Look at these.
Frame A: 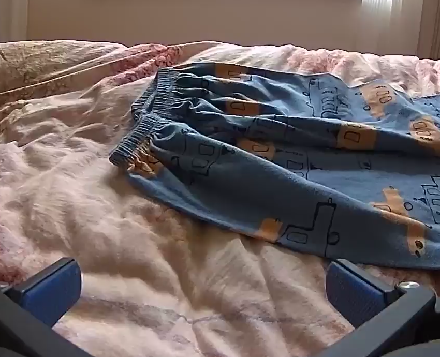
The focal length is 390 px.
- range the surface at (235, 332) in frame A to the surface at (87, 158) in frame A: 24.3 cm
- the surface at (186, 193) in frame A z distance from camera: 31.9 cm
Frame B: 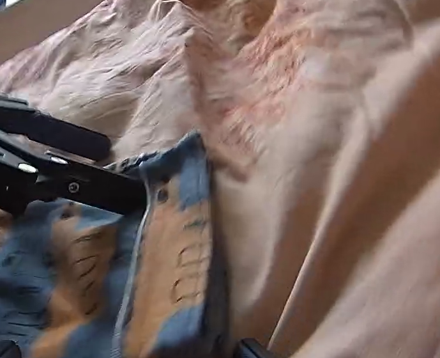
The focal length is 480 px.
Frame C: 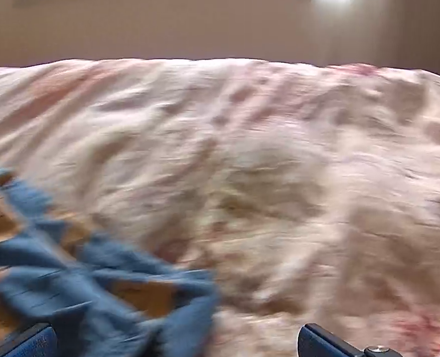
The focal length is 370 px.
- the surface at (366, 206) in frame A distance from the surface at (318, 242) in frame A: 4.6 cm
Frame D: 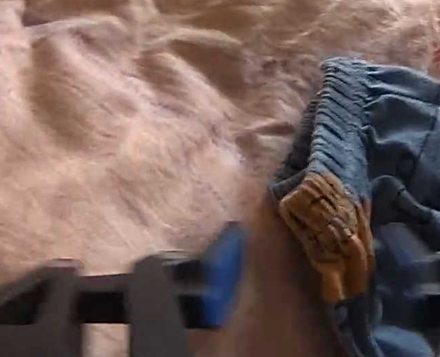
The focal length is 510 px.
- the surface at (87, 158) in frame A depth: 37.8 cm
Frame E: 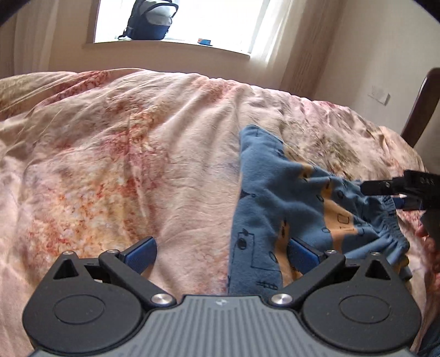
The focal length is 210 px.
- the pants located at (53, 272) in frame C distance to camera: 18.9 cm
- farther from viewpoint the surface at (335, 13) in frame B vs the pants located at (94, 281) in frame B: the surface at (335, 13) in frame B
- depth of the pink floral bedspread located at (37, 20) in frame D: 20.5 cm
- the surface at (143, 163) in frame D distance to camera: 18.1 cm
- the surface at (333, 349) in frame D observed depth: 15.5 cm
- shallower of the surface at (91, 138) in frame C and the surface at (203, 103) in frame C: the surface at (91, 138) in frame C
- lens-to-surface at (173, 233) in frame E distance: 15.1 cm
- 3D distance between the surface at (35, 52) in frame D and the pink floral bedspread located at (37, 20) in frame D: 2.1 cm
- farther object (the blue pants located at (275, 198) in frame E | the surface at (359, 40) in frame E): the surface at (359, 40) in frame E
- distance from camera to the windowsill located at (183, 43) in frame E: 119.3 cm
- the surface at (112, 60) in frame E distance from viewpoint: 111.3 cm
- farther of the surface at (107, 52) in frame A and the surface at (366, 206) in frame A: the surface at (107, 52) in frame A
